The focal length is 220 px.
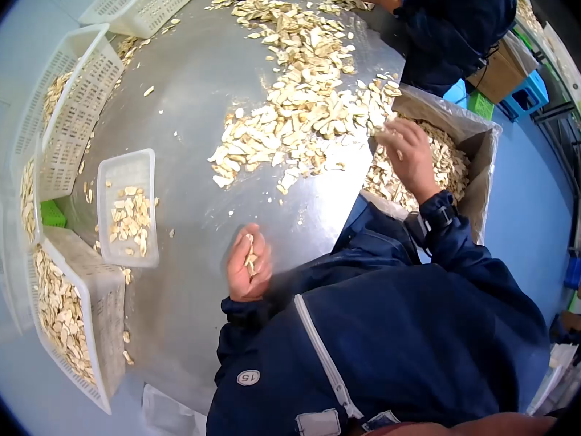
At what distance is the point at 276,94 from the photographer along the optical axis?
408 mm

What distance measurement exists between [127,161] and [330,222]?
485 mm

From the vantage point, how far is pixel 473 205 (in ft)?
1.752

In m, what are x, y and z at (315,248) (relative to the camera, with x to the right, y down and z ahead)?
(0.047, 0.060, 0.428)

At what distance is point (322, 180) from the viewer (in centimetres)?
41.6

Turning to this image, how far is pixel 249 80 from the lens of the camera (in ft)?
1.362

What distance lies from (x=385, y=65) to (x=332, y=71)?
0.139 meters

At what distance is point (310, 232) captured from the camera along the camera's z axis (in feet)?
1.399

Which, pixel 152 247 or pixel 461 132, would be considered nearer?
pixel 152 247

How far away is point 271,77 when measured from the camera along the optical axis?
0.412 meters

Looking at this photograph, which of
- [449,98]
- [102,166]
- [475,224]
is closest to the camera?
[102,166]

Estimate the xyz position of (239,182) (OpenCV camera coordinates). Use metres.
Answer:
(-0.099, -0.069, 0.426)

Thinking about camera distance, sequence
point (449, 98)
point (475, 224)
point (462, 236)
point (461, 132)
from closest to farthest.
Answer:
point (462, 236)
point (475, 224)
point (461, 132)
point (449, 98)

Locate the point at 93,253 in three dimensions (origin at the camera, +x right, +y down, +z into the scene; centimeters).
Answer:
(-50.0, 9.5, 39.7)

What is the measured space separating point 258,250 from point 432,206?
1.027 feet

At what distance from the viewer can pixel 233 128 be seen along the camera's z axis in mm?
418

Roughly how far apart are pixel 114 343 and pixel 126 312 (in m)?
0.106

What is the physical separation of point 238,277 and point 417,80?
708 mm

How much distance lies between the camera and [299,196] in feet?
1.382

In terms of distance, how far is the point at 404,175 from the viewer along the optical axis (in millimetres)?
370

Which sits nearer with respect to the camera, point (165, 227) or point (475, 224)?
point (165, 227)

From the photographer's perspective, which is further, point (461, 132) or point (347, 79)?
point (461, 132)

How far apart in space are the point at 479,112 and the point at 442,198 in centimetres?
139.7
